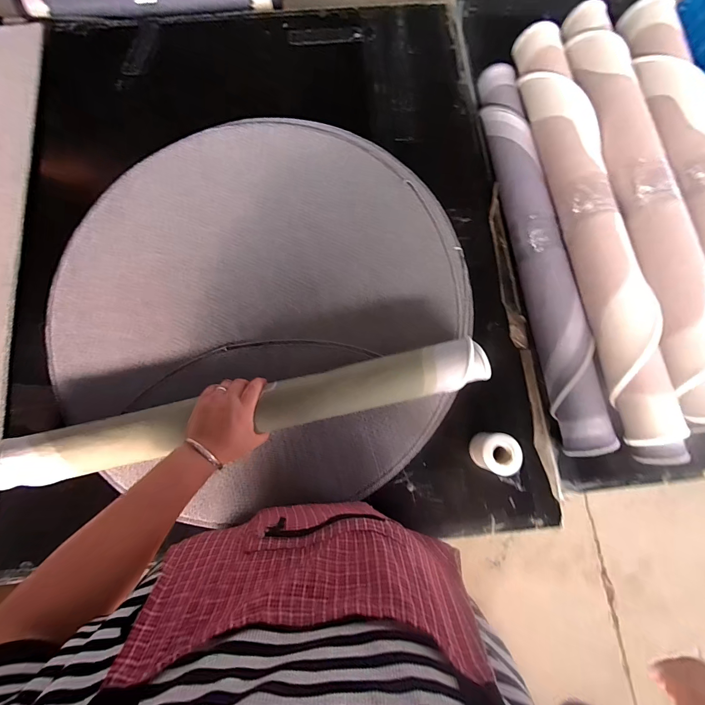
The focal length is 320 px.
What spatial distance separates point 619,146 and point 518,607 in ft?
5.67

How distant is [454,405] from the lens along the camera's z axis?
0.59 m

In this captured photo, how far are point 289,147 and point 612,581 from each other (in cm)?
207.4

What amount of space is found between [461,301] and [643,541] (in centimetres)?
164.7

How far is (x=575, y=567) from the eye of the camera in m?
1.43

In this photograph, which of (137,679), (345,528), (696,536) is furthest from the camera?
(696,536)

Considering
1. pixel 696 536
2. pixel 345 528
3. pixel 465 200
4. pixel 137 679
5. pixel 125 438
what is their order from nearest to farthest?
pixel 137 679 → pixel 345 528 → pixel 125 438 → pixel 465 200 → pixel 696 536

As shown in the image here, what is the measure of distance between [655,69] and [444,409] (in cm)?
76.6

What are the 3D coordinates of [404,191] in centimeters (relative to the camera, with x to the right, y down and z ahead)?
(10.9, -33.7, 65.5)

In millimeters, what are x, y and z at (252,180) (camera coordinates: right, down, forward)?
(-207, -360, 654)

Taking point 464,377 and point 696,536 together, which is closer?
point 464,377

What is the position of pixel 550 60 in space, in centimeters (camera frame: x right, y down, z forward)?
(39.1, -57.8, 61.7)

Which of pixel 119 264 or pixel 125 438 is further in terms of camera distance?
pixel 119 264

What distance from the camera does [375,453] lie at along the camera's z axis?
55.6 centimetres

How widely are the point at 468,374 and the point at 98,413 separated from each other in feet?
2.14

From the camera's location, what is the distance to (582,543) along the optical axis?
143.5cm

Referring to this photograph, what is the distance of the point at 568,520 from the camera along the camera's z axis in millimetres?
1458

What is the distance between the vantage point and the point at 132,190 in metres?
0.66

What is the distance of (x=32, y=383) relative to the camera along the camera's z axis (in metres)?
0.60

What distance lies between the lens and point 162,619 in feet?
0.76

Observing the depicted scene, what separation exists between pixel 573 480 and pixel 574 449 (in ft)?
0.24

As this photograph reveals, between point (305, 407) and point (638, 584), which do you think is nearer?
point (305, 407)

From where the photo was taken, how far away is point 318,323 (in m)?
0.60
